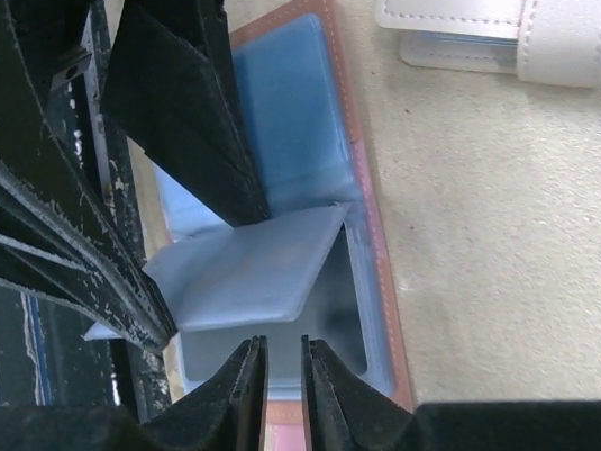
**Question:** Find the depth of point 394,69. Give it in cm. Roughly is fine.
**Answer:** About 17 cm.

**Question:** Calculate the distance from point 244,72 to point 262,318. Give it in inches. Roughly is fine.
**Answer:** That's roughly 4 in.

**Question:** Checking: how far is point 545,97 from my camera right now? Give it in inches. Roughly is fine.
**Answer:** 6 in, roughly.

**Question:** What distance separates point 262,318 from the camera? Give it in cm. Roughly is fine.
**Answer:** Looks like 13 cm.

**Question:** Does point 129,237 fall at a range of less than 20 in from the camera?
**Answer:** yes

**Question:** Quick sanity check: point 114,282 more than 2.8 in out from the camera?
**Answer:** yes

